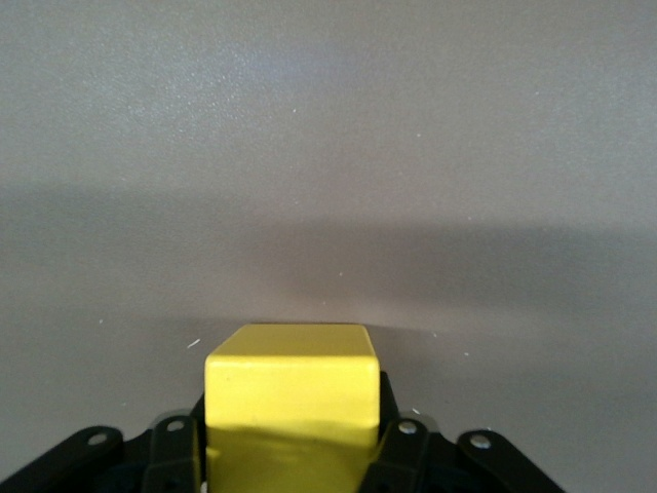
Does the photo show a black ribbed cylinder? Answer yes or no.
no
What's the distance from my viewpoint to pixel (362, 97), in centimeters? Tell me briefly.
Pixel (362, 97) has a depth from the camera of 14.7 cm.
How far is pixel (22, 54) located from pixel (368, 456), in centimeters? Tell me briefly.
A string stretched from pixel (22, 54) to pixel (368, 456) would measure 18.6 cm.
